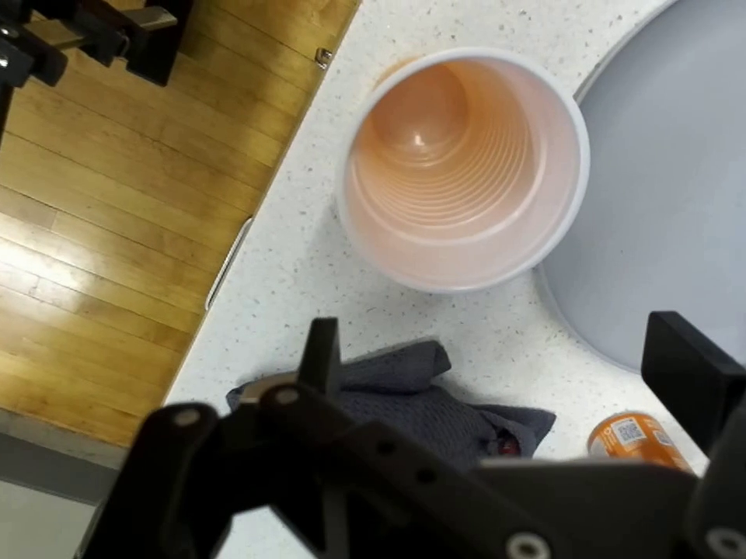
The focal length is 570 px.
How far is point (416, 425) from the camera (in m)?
0.35
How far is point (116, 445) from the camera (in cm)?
153.0
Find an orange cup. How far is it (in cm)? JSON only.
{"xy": [461, 171], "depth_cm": 29.6}
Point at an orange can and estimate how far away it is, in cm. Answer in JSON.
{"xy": [636, 438], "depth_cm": 40.0}
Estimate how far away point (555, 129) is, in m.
0.21
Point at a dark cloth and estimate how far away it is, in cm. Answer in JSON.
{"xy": [419, 407], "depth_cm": 35.3}
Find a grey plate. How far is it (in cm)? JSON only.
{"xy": [699, 171], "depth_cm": 33.6}
